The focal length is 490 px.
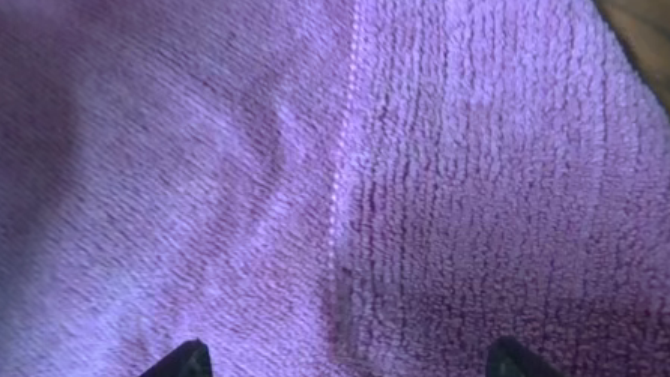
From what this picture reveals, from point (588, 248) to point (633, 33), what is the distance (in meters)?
0.061

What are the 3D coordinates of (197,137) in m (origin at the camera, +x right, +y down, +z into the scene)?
(-0.042, -0.016, 0.151)

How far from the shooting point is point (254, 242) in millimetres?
143

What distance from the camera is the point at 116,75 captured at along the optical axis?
0.524ft

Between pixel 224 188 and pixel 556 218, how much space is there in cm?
9.2

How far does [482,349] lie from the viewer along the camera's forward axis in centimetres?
12.3

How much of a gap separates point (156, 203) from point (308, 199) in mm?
48

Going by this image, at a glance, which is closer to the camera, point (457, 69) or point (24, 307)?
point (457, 69)

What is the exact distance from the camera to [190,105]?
152 mm

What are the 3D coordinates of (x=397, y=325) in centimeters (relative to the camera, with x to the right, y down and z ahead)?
(1.7, 3.6, 12.8)

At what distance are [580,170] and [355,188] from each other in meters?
0.057

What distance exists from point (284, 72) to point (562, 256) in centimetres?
9.3

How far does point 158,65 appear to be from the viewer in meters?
0.157

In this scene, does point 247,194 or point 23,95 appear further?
point 23,95

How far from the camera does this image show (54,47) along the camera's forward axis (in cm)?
16.6

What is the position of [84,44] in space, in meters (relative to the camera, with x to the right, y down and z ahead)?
(-0.083, -0.048, 0.164)

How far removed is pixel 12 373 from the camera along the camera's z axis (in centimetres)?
15.2

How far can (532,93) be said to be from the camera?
0.125 m

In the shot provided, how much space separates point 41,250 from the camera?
0.509 ft

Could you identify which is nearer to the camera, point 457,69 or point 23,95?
point 457,69
